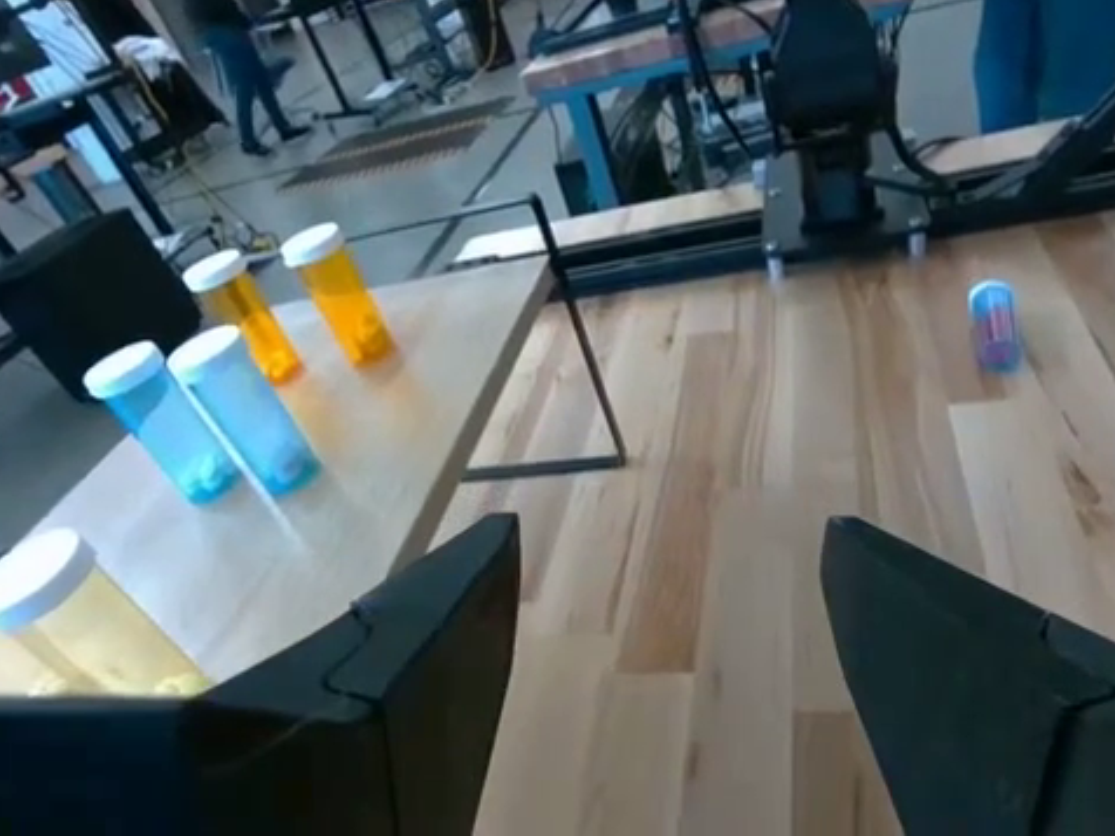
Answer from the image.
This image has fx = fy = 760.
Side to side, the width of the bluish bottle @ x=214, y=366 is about 2.3 cm.
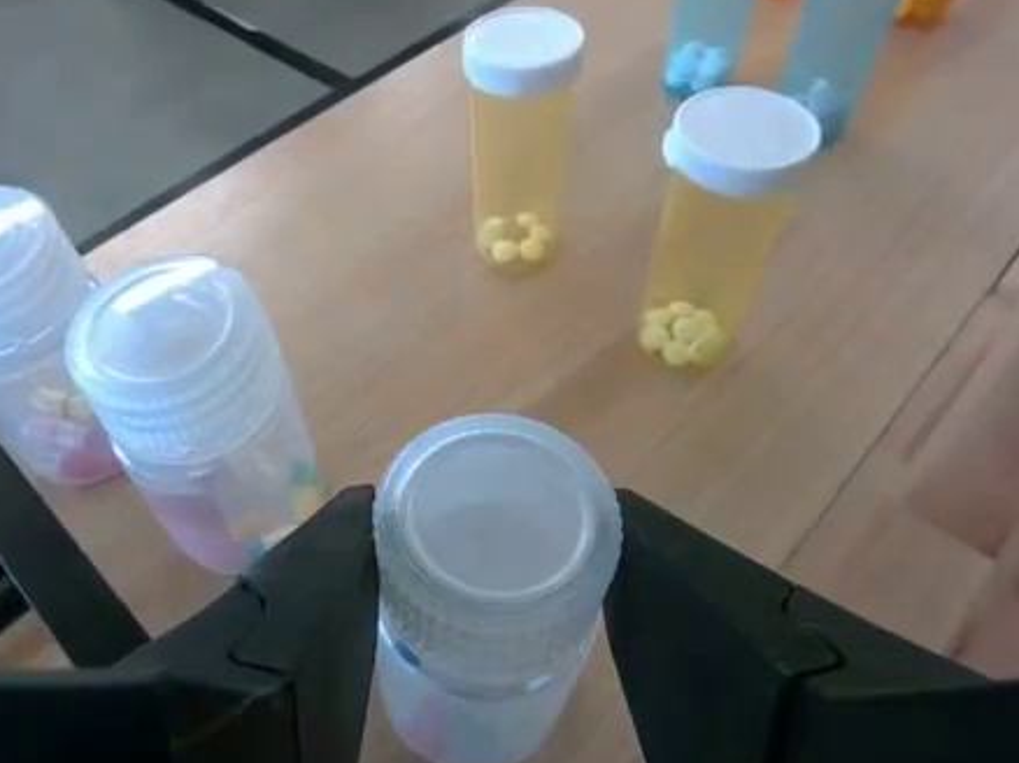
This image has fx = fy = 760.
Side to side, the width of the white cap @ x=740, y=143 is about 2.5 cm.
